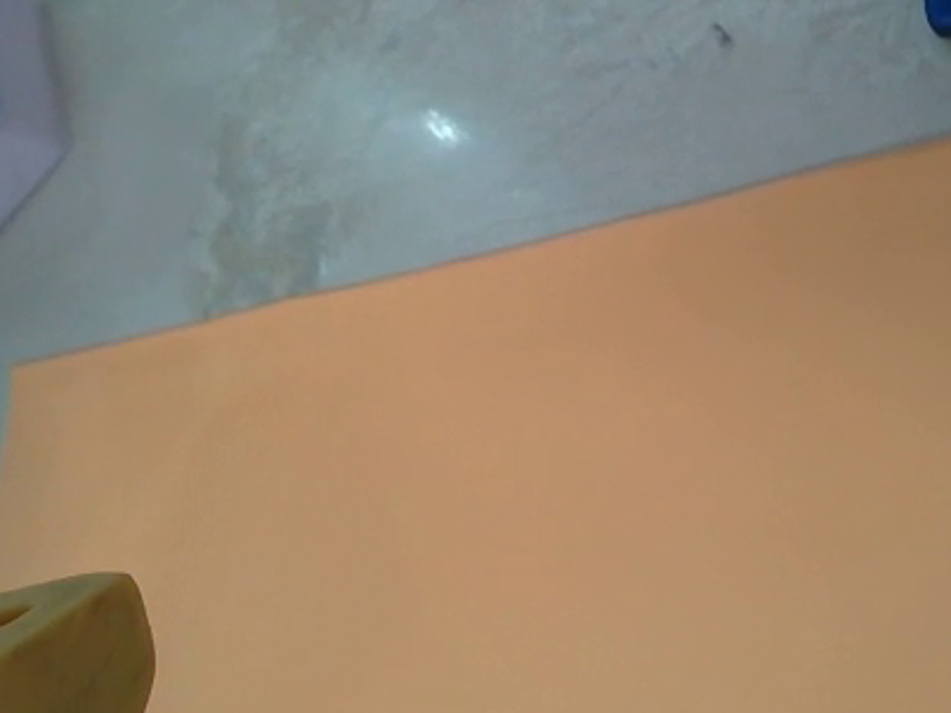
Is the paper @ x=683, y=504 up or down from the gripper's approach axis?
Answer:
Down.
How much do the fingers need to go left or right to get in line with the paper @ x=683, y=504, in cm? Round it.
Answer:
Right by 2 centimeters.
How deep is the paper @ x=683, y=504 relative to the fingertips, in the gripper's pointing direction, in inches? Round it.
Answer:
Approximately 5 inches.
